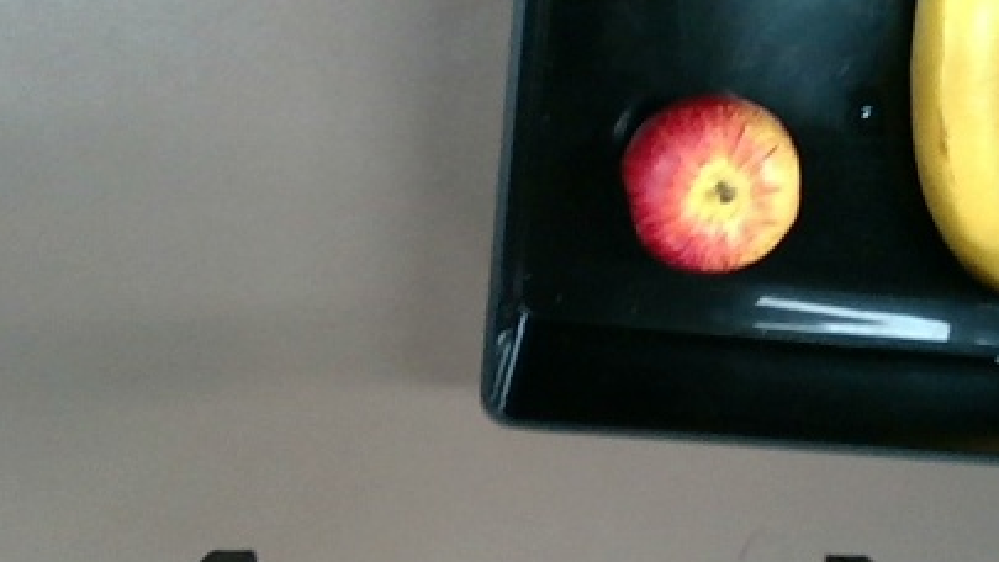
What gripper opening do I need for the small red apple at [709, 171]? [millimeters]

roughly 69 mm

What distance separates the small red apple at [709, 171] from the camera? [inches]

roughly 14.8 in

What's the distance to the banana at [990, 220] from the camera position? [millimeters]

roughly 412 mm

